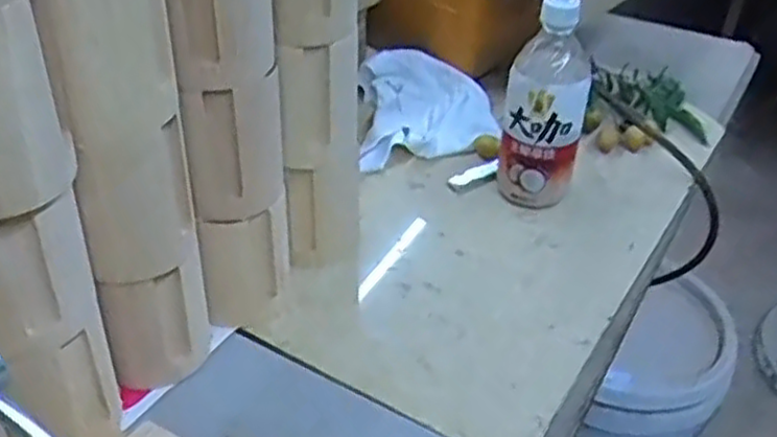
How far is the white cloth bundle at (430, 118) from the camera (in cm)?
81.2
